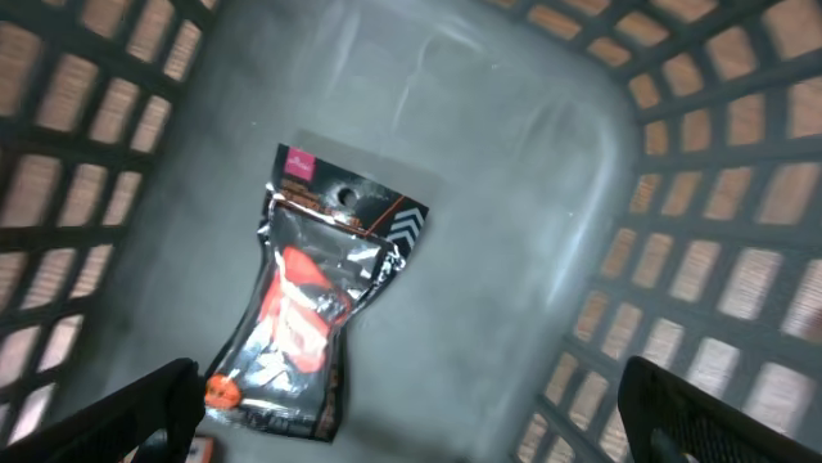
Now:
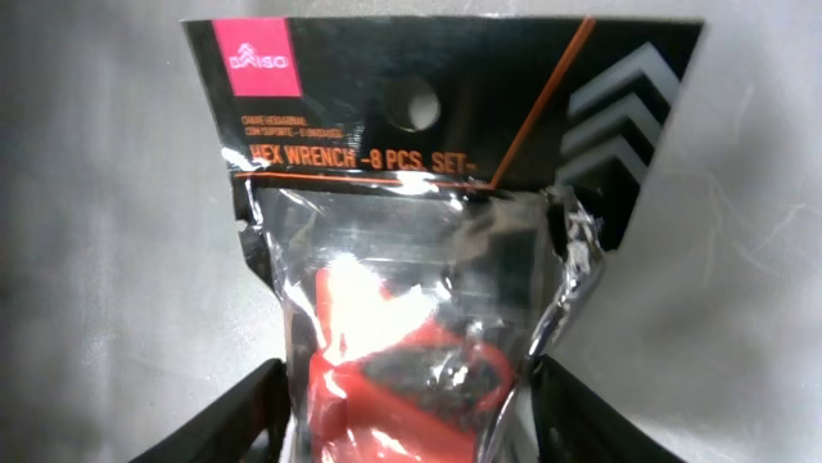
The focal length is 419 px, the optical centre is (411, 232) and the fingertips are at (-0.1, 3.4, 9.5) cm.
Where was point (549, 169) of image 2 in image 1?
[385, 234]
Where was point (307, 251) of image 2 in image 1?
[284, 236]
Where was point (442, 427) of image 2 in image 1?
[319, 319]
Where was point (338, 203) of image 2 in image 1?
[303, 222]
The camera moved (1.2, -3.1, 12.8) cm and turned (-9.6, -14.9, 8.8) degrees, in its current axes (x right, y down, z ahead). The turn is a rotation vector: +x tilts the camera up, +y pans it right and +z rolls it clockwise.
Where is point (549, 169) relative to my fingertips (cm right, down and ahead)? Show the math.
In image 1: (385, 234)
Lens distortion: small
Without the rotation = (385, 234) rotated by (9.6, 14.9, -8.8) degrees = (490, 158)
Shift in x = 490 - 549 = -59 px
Pixels from centre = 490 - 411 = 79 px
Depth = (focal length * move right - pixels from centre * move ahead) / shift = (419 * 1.2 - 79 * 12.8) / (-59) = (502.8 - 1011.2) / (-59) = -508.4 / (-59) = 8.6 cm
Right of the camera = (x - centre x) * depth / focal length = (549 - 411) * 8.6 / 419 = 2.8 cm
Down from the camera = (y - centre y) * depth / focal length = (169 - 232) * 8.6 / 419 = -1.3 cm
From the fingertips = (right, down, depth) - fingertips = (2.8, -1.3, 8.6) - (-0.1, 3.4, 9.5) = (2.9, -4.7, -0.9) cm
Between the fingers? no
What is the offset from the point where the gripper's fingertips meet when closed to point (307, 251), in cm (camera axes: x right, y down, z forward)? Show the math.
In image 1: (284, 236)
Lens distortion: small
Without the rotation = (284, 236) rotated by (9.6, 14.9, -8.8) degrees = (393, 177)
Shift in x = 393 - 307 = 86 px
Pixels from centre = 393 - 411 = -18 px
Depth = (focal length * move right - pixels from centre * move ahead) / shift = (419 * 1.2 - (-18) * 12.8) / 86 = (502.8 - (-230.4)) / 86 = 733.2 / 86 = 8.5 cm
Right of the camera = (x - centre x) * depth / focal length = (307 - 411) * 8.5 / 419 = -2.1 cm
Down from the camera = (y - centre y) * depth / focal length = (251 - 232) * 8.5 / 419 = 0.4 cm
From the fingertips = (right, down, depth) - fingertips = (-2.1, 0.4, 8.5) - (-0.1, 3.4, 9.5) = (-2.0, -3.0, -1.0) cm
Between the fingers? no
